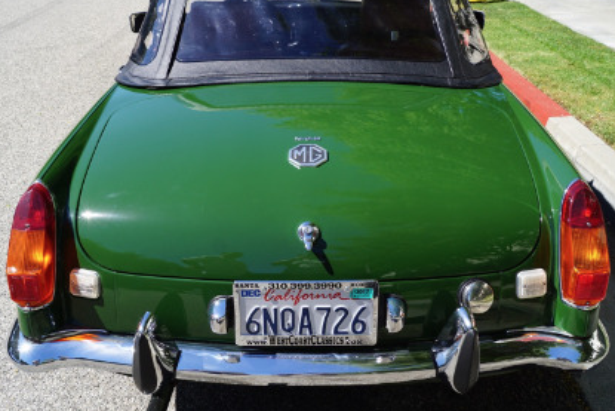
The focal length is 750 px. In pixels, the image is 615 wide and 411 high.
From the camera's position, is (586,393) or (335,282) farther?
(586,393)

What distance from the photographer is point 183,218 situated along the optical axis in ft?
8.03

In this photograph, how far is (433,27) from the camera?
11.3 feet

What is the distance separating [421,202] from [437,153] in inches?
12.3

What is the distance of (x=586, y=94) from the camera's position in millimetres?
6619

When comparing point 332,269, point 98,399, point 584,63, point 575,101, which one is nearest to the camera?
point 332,269

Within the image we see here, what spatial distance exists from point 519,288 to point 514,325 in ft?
0.50

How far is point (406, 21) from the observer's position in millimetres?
3476

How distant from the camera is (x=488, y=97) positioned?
3.26m

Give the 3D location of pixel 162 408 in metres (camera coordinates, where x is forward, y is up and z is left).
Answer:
(2.47, -0.66, 0.48)

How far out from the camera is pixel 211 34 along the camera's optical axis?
3410 millimetres

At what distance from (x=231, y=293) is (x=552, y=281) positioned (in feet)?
3.55

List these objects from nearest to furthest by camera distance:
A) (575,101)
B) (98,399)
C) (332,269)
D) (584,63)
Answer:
1. (332,269)
2. (98,399)
3. (575,101)
4. (584,63)

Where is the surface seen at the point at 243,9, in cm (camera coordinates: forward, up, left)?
(352, 92, 30)

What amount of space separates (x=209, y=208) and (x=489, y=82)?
1.59m

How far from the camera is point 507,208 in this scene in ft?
8.20

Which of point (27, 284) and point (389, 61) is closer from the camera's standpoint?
point (27, 284)

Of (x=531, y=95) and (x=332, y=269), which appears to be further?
(x=531, y=95)

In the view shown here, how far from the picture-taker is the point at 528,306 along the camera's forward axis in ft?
8.37

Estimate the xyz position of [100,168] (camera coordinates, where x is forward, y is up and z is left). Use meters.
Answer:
(2.68, 0.13, 0.74)

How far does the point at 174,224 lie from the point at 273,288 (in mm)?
385

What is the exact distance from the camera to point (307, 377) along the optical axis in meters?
2.41

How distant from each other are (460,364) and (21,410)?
176 cm
